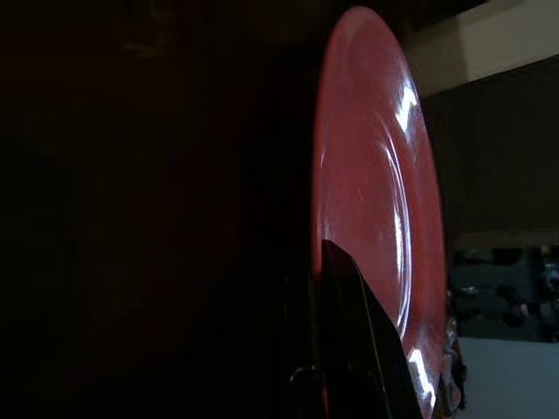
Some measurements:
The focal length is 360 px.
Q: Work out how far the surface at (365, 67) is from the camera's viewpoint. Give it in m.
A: 0.169 m
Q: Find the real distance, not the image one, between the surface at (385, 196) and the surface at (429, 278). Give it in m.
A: 0.067 m
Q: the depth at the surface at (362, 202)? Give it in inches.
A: 7.1 in
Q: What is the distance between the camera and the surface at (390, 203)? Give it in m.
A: 0.210 m
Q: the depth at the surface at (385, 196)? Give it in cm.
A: 20.6 cm
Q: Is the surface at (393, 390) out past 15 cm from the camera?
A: No
